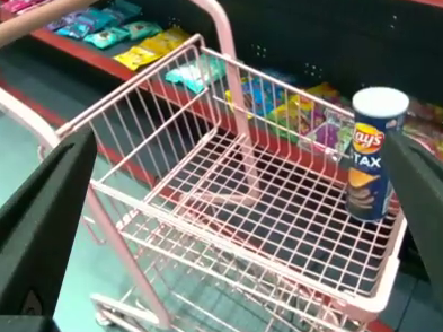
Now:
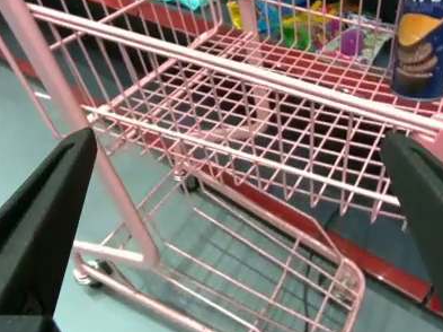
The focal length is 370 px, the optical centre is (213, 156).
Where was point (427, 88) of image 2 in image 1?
[369, 214]
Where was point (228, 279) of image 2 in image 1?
[222, 323]
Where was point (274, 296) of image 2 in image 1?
out of view
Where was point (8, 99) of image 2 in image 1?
[27, 141]
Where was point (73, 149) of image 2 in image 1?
on the gripper
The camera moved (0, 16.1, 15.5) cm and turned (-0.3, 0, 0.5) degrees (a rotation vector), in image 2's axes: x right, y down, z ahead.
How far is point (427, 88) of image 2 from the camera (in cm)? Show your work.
In image 1: (369, 214)
Lens distortion: small
Without the rotation = (369, 214) rotated by (0.3, 0, -0.5) degrees = (369, 211)
Shift in y = 211 - 88 = 123 px
Pixels from centre = 211 - 156 = 55 px
Depth = (focal length * move down - pixels from centre * move ahead) / shift = (370 * 16.1 - 55 * 15.5) / 123 = (5957 - 852.5) / 123 = 5104.5 / 123 = 41.5 cm
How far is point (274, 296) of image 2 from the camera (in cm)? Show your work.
In image 1: out of view, so can't triangulate
Depth by eye: about 84.1 cm
